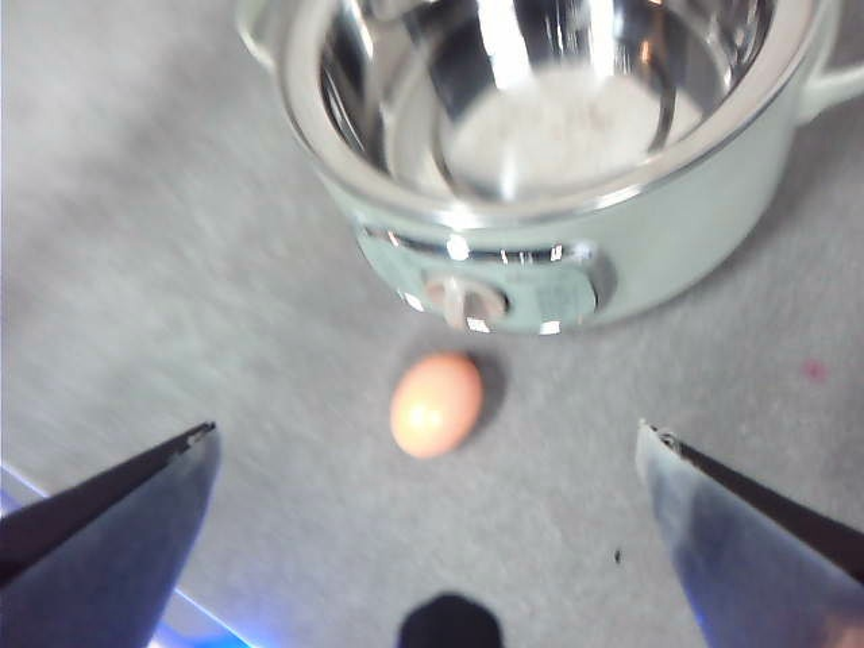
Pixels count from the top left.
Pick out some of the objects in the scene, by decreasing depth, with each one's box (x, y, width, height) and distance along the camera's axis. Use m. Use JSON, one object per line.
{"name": "light green electric pot", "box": [238, 0, 626, 333], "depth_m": 0.358}
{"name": "brown egg", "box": [390, 352, 93, 107], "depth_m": 0.309}

